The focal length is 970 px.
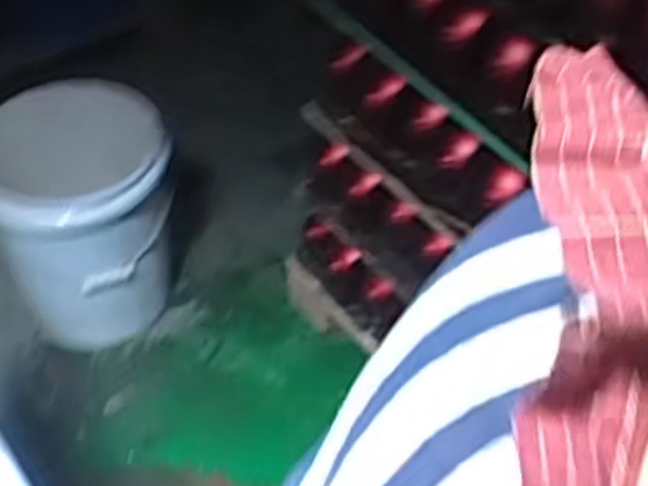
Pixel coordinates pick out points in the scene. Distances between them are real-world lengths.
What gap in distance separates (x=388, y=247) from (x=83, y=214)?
0.454 m

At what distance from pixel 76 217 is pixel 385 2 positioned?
0.572 meters

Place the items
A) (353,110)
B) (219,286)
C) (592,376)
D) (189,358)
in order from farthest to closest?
(219,286) → (189,358) → (353,110) → (592,376)

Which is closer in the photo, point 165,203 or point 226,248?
point 165,203

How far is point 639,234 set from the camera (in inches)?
6.72

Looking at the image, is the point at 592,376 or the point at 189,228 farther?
the point at 189,228

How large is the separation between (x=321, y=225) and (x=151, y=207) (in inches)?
10.50

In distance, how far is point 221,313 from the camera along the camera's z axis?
170.3cm

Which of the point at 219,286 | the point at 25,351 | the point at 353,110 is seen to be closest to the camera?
the point at 353,110

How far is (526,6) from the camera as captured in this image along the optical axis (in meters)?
0.999

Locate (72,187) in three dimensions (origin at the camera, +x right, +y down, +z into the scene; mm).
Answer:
(-410, -91, 1579)

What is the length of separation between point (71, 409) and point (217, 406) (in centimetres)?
24.1

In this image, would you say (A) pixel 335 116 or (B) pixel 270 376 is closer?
(A) pixel 335 116

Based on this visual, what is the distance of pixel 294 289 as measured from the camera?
1.641 m

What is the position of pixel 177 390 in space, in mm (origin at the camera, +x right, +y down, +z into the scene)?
(-239, 239, 1593)

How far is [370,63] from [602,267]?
3.766ft

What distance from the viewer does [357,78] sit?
1.301 m

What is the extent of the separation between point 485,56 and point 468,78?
0.116 ft

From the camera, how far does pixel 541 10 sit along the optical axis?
0.978 m

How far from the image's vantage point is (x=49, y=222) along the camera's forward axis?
1.427 meters

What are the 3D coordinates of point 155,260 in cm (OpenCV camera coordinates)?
(-26.7, 2.8, 154.4)

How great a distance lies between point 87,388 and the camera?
151.5 cm

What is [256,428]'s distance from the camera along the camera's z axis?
1.588 metres
